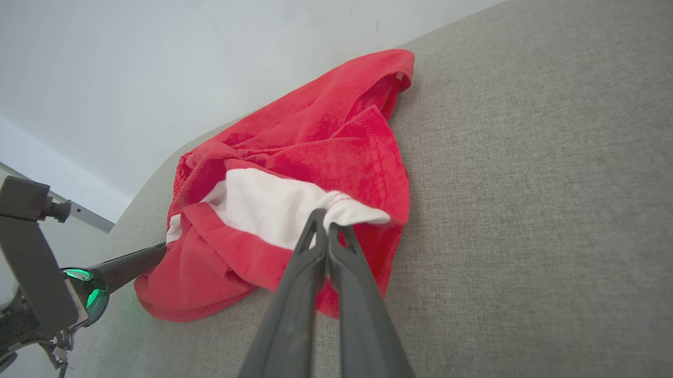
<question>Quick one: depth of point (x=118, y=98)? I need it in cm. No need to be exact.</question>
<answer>63 cm</answer>
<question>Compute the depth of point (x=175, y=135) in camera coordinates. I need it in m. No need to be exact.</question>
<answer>0.70 m</answer>
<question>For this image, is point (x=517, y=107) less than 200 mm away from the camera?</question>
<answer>Yes</answer>
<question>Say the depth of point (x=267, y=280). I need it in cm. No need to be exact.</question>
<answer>13 cm</answer>
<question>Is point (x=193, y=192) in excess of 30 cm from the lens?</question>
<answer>No</answer>
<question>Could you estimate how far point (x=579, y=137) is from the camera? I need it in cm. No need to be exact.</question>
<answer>12 cm</answer>
